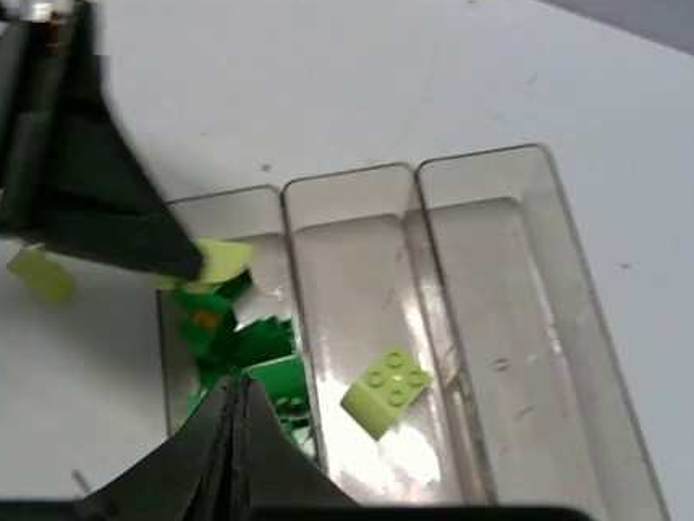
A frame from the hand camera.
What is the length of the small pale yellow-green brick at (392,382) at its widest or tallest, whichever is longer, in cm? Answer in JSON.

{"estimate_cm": 4.7}

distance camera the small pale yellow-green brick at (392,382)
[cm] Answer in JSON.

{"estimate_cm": 36.8}

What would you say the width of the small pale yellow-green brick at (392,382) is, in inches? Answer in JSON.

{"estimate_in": 1.3}

